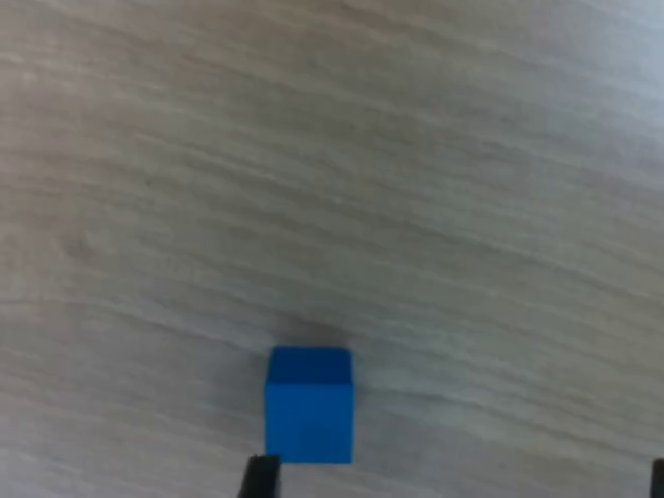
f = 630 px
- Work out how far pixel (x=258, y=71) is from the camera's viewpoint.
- 178 mm from the camera.
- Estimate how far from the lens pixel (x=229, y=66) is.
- I'd estimate 177 mm.
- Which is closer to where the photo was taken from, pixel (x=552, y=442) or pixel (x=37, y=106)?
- Pixel (x=37, y=106) is closest.
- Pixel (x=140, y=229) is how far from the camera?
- Estimated at 190 mm.
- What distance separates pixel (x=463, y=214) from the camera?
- It's roughly 190 mm from the lens.
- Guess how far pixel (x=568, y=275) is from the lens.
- About 197 mm.
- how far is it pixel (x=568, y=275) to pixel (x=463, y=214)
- Estimated: 39 mm.
